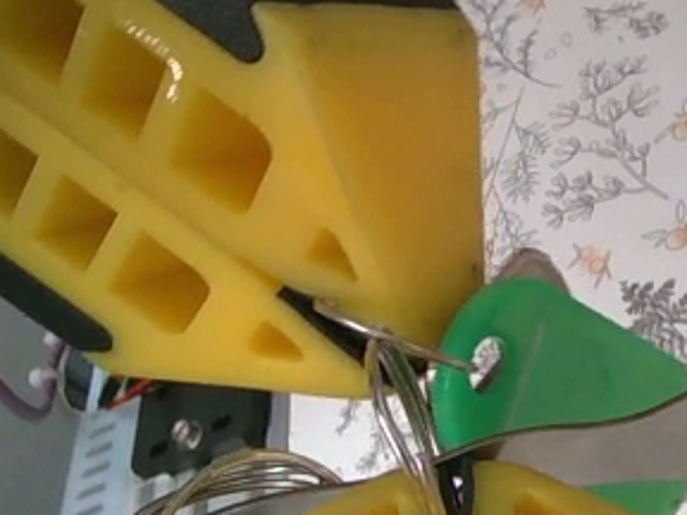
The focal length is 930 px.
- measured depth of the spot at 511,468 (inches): 3.5
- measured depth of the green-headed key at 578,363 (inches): 4.1
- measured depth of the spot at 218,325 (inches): 4.1
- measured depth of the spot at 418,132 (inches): 3.9
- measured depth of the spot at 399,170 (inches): 3.8
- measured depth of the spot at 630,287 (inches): 14.1
